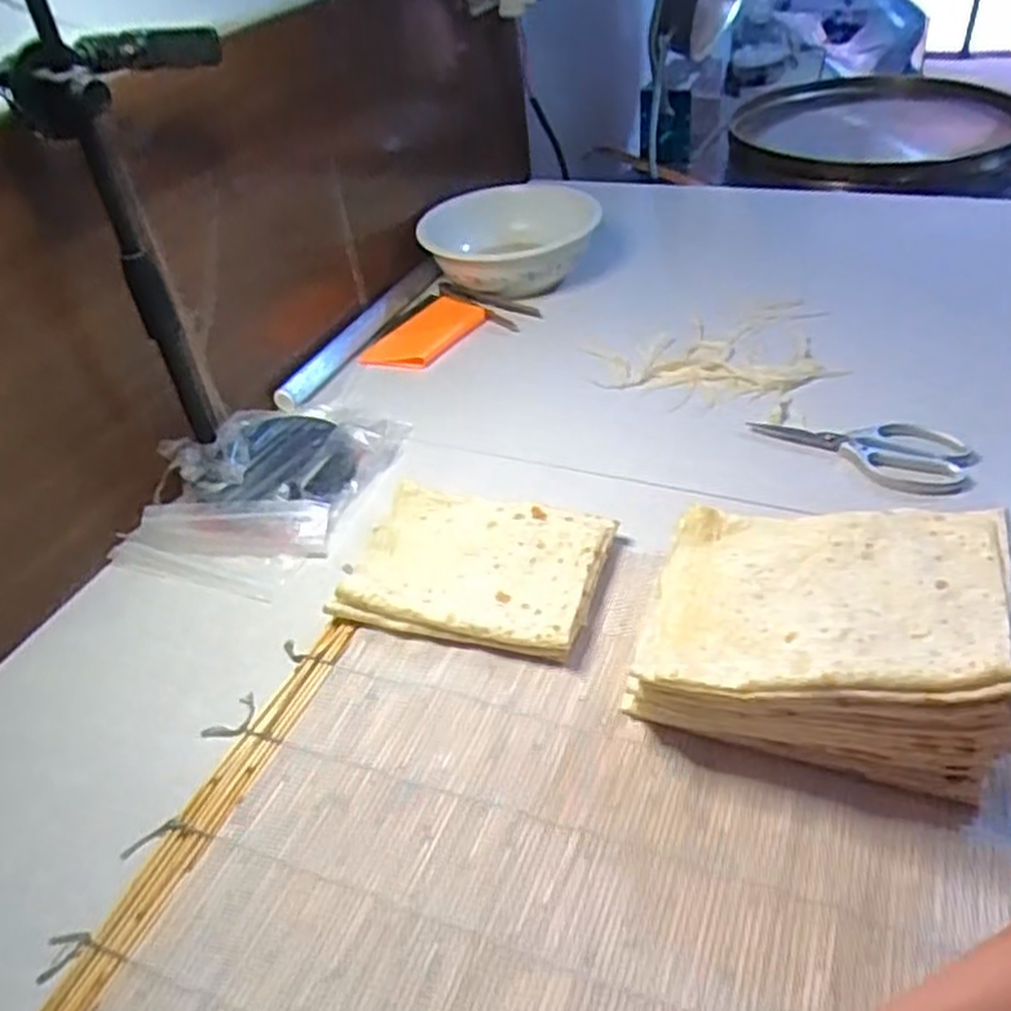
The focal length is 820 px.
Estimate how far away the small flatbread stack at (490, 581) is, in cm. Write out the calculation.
Edges: (358, 552), (595, 595)
Real size ≈ 21.3 cm
Apparent size = √((595 - 358)² + (595 - 552)²) = 241 px
Depth = focal length · real size / apparent size = 820 · 21.3 / 241 = 72.5 cm
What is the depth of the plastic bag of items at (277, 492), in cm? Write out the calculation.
Edges: (110, 557), (409, 429)
Real size ≈ 33.8 cm
Apparent size = √((409 - 110)² + (557 - 429)²) = 325 px
Depth = focal length · real size / apparent size = 820 · 33.8 / 325 = 85.3 cm
